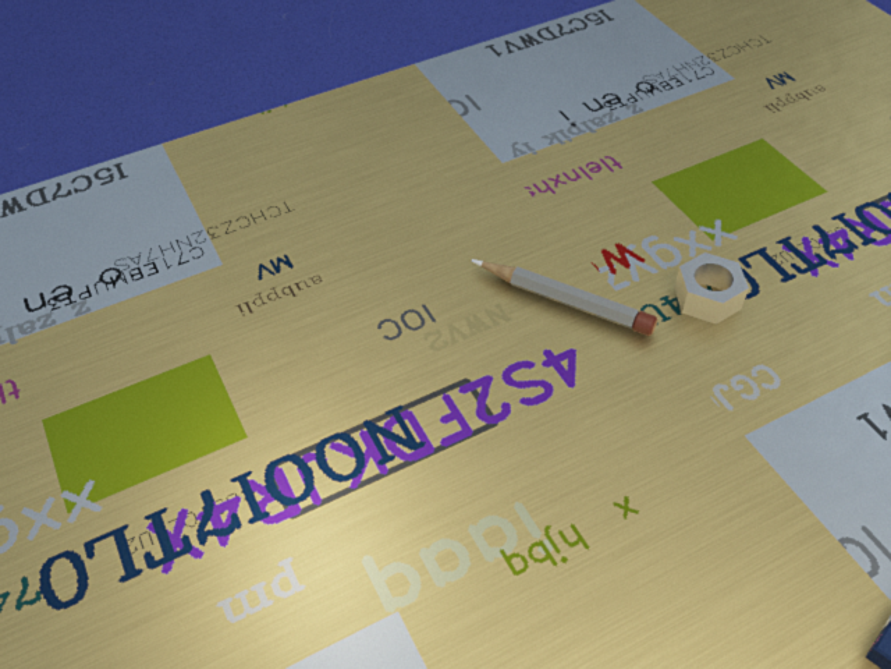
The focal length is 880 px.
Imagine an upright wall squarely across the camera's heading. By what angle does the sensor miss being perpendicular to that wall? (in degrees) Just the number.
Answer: 40
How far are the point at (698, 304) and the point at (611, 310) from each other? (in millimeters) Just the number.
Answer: 36
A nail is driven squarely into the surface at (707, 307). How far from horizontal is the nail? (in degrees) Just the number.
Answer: 1
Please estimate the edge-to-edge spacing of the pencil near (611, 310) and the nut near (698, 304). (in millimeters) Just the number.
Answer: 14
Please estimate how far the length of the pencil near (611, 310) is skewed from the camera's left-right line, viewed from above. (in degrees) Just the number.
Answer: 28
